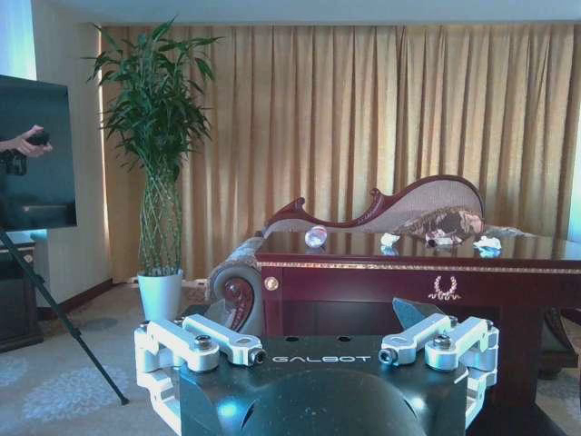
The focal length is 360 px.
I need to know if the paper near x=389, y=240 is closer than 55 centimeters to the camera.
No.

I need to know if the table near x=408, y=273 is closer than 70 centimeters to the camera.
No.

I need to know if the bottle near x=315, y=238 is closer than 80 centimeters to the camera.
No.

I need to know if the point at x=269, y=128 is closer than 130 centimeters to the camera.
No.

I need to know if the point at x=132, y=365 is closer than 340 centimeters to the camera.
Yes.

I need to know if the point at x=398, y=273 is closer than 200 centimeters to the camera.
Yes.

